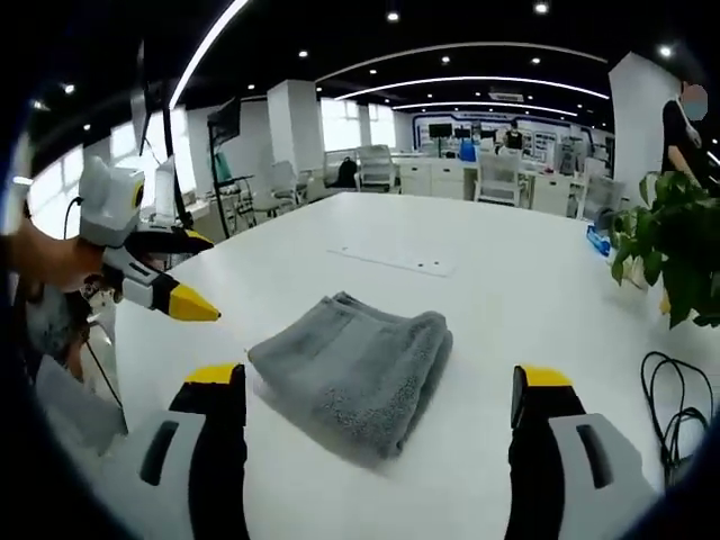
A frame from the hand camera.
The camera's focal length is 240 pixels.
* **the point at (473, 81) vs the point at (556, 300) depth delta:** 388cm
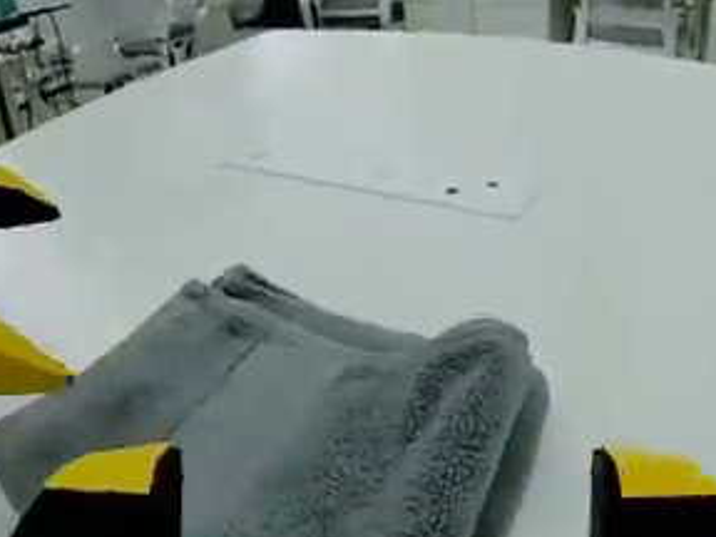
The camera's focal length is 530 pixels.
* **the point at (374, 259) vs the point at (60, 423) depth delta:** 15cm
